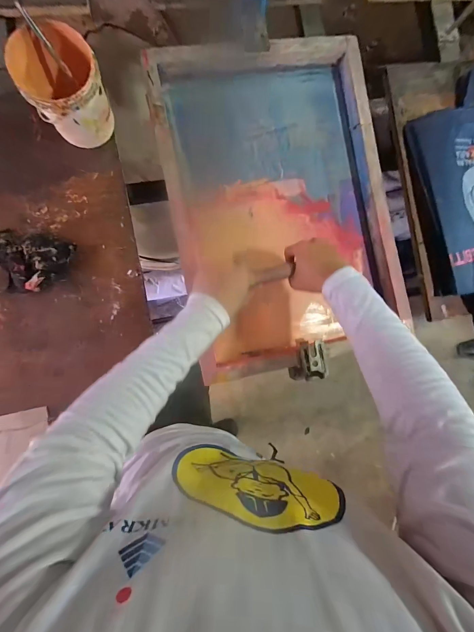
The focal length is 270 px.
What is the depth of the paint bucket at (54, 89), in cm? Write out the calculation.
Opposite edges: (25, 25), (88, 149)
Physical size ≈ 23.7 cm
Size in pixels = √((88 − 25)² + (149 − 25)²) = 139 px
Depth = focal length × physical size / size in pixels = 270 × 23.7 / 139 = 46.0 cm
